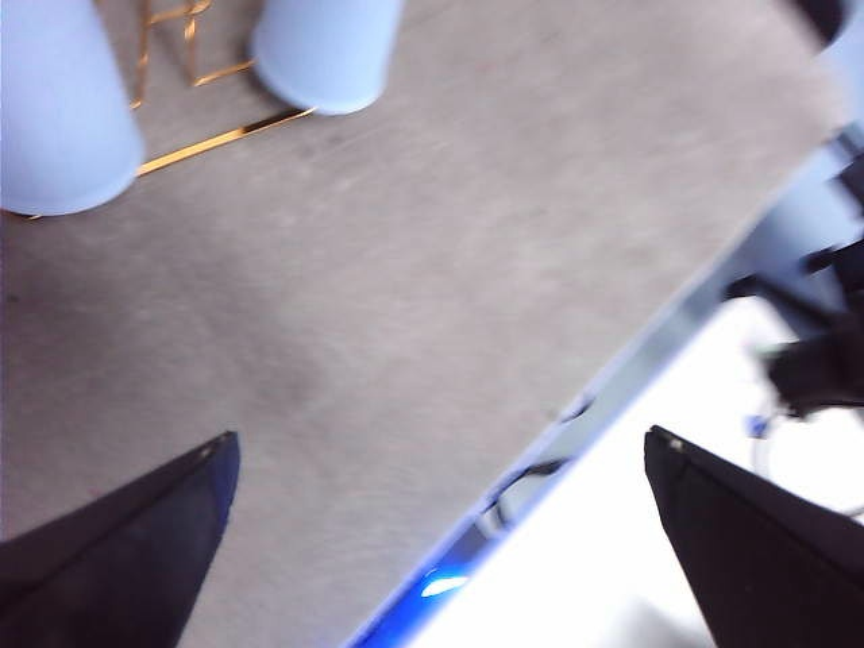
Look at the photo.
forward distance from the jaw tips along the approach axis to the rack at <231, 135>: 30.0 cm
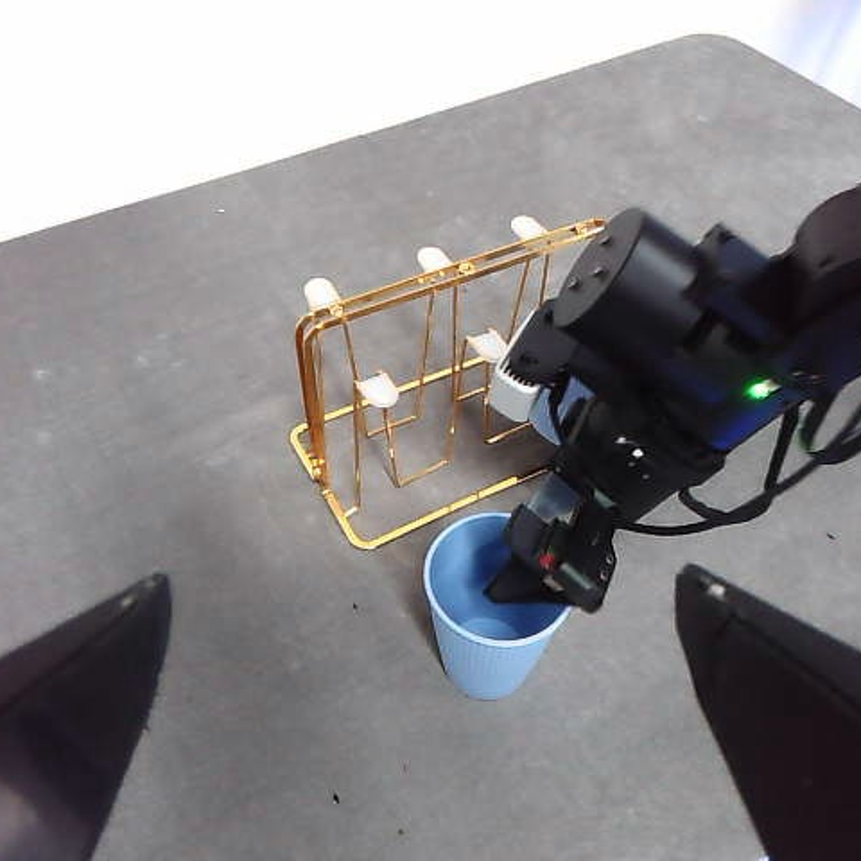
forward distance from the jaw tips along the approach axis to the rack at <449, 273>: 40.5 cm
